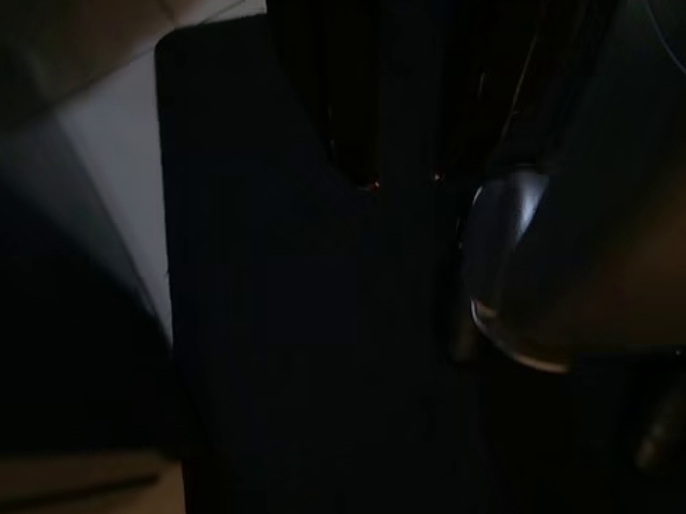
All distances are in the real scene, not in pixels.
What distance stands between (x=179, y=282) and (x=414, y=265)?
10.43 inches

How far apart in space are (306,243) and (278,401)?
177 mm

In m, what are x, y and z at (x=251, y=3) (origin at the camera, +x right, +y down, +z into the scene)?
(-0.130, -0.361, 0.778)

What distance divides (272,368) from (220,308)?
8.9 centimetres

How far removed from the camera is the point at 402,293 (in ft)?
1.987

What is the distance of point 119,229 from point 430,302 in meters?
0.373

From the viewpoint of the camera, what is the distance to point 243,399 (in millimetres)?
585

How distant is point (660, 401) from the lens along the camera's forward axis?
555 millimetres

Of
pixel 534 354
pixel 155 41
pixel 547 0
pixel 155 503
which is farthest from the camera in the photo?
pixel 155 41

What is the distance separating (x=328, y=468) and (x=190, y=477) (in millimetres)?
138

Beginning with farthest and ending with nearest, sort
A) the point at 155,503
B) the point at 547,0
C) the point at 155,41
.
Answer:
the point at 155,41, the point at 155,503, the point at 547,0

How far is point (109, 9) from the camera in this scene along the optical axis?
832 millimetres

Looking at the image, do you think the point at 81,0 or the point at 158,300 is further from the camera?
the point at 81,0

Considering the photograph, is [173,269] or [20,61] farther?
[20,61]

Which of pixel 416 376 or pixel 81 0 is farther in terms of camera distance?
pixel 81 0

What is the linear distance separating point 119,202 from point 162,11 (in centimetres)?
32.4

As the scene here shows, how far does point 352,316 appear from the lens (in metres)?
0.604

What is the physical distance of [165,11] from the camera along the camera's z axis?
0.807m

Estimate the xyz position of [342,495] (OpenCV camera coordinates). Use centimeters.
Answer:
(0.0, 23.8, 55.6)

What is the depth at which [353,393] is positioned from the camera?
58.2cm

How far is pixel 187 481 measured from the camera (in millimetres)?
560

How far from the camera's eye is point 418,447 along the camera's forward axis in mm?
566

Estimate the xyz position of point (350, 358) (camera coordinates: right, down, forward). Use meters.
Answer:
(0.009, 0.108, 0.592)
